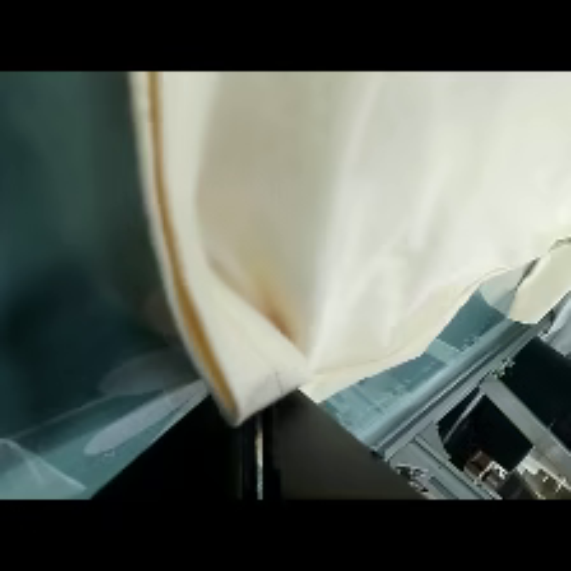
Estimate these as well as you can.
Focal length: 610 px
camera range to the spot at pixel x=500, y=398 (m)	0.631
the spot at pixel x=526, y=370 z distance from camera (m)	0.672
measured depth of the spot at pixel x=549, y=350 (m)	0.690
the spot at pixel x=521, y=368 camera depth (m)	0.675
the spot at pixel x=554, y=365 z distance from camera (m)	0.670
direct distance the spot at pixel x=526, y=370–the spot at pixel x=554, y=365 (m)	0.031
